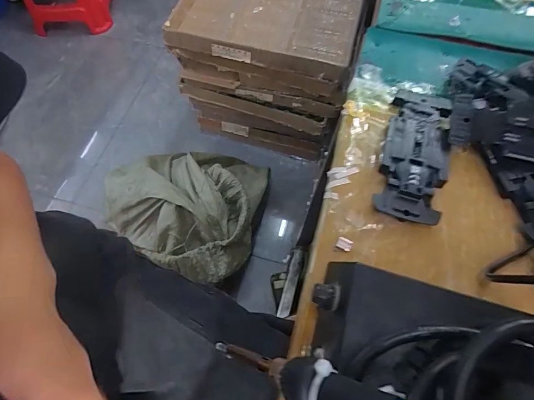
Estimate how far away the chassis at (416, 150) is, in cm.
27.0
